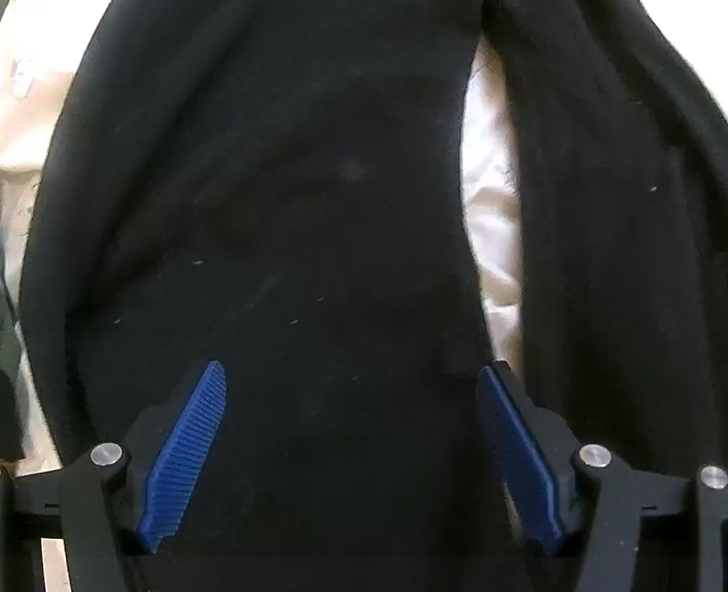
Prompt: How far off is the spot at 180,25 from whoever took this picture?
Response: 22.1 cm

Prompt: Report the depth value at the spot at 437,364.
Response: 20.0 cm

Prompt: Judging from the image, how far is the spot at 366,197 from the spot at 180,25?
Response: 16.4 cm

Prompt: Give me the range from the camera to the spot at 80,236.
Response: 17.9 cm

